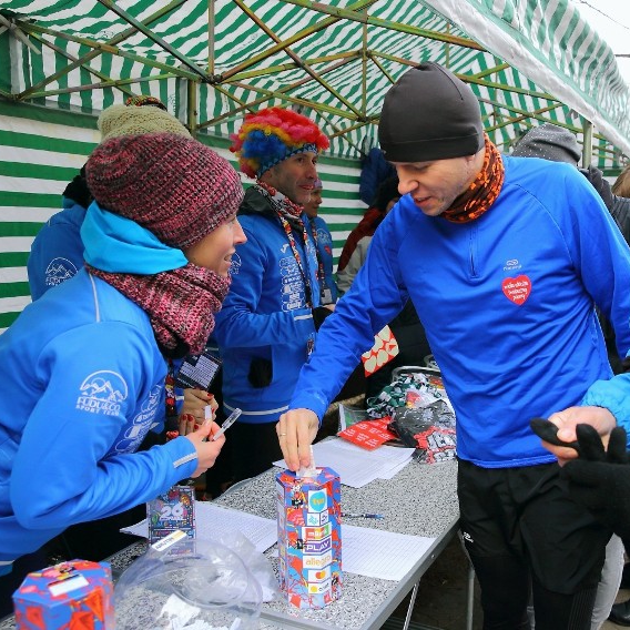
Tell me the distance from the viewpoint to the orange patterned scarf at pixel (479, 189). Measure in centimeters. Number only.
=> 158
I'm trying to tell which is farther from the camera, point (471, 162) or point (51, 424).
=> point (471, 162)
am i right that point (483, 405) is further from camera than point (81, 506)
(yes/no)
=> Yes.
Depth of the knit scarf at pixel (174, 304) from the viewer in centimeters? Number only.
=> 134
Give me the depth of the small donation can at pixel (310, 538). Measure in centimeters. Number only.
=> 132
